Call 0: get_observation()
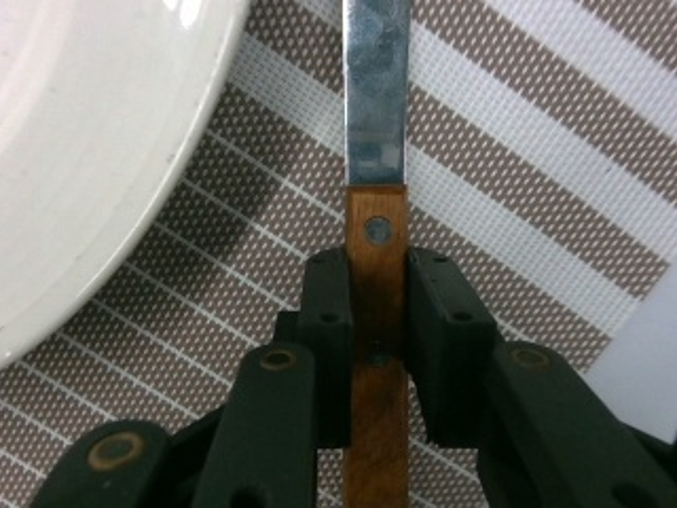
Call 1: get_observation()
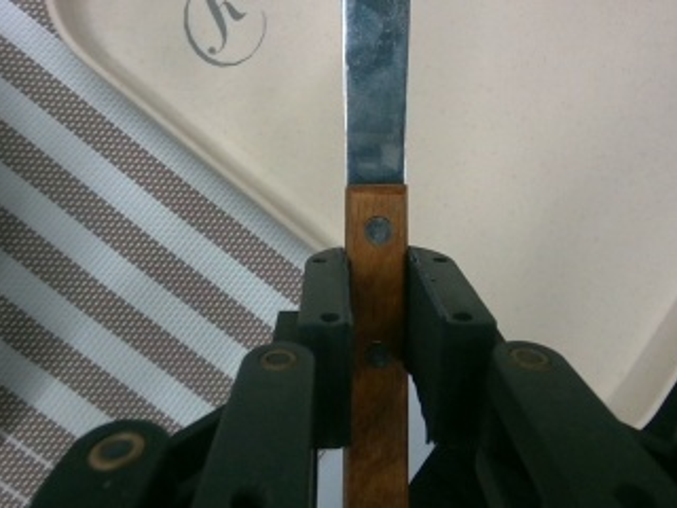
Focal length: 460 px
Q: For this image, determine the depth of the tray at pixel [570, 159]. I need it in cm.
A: 18.3 centimeters
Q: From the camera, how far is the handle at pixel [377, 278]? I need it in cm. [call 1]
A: 9.0 centimeters
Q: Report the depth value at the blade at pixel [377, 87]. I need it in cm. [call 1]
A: 8.7 centimeters
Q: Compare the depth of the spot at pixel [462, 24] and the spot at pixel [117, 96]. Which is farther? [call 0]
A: the spot at pixel [462, 24]
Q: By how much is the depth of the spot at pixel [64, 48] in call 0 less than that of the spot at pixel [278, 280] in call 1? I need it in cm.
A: 7.5 centimeters
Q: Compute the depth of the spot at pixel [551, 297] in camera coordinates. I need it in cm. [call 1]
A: 18.0 centimeters
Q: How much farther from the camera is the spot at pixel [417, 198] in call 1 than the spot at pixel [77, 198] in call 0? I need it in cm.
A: 8.9 centimeters
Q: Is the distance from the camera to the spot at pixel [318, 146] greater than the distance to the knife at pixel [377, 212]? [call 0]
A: yes
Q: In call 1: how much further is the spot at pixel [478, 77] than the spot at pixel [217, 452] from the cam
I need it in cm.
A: 12.8 centimeters
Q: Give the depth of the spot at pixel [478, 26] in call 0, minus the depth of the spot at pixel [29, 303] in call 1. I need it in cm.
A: -5.2 centimeters
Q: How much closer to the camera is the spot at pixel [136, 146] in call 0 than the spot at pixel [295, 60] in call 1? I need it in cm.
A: 8.7 centimeters
